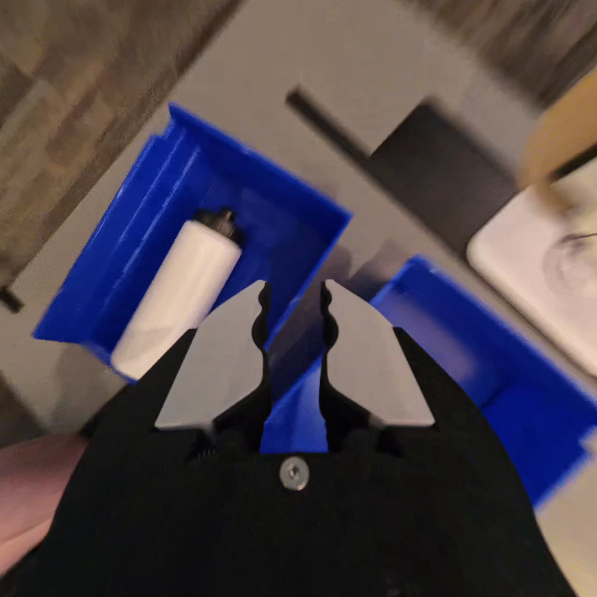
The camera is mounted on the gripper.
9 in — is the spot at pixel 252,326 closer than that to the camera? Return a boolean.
True
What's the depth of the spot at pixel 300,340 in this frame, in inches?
13.0 in
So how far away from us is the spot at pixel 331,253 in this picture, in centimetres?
32.7 cm
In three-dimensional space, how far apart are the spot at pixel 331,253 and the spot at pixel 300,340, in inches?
4.7 in
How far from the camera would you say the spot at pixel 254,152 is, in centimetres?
23.1 cm
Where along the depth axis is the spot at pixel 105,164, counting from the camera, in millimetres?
1170 mm
